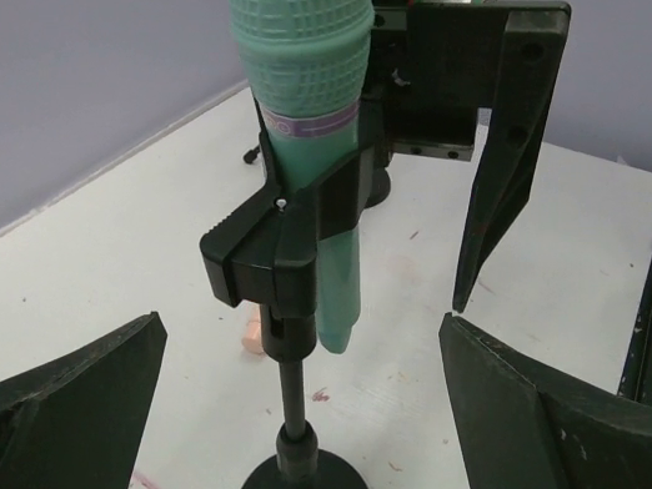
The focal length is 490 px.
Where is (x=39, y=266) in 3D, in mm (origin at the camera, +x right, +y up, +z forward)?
(-345, -26, 580)

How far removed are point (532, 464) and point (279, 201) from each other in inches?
4.72

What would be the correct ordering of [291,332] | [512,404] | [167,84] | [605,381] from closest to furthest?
[512,404], [291,332], [605,381], [167,84]

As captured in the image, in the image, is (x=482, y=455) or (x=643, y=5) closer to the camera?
(x=482, y=455)

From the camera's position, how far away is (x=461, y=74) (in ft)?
0.701

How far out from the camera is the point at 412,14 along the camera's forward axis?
7.90 inches

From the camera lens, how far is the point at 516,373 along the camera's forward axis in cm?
9.6

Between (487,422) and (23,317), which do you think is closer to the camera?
(487,422)

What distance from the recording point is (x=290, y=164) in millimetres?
184

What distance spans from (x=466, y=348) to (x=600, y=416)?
5.1 cm

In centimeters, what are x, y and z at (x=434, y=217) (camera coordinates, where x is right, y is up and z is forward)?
(14.0, 3.4, 64.1)

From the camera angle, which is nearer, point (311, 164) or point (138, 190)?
point (311, 164)

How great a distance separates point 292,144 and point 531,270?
0.471 m

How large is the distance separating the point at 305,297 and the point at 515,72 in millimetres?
117

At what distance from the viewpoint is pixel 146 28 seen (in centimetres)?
73.4

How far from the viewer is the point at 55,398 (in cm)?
8.9

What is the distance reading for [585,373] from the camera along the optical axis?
0.468 metres

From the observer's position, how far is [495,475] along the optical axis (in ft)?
0.337

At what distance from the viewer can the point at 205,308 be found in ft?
1.735

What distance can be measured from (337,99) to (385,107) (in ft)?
0.287

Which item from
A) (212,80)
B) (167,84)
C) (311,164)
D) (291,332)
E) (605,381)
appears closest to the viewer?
(311,164)

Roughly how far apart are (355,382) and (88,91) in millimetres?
546

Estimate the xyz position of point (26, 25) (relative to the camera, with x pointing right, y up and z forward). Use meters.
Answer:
(-0.358, 0.262, 0.588)
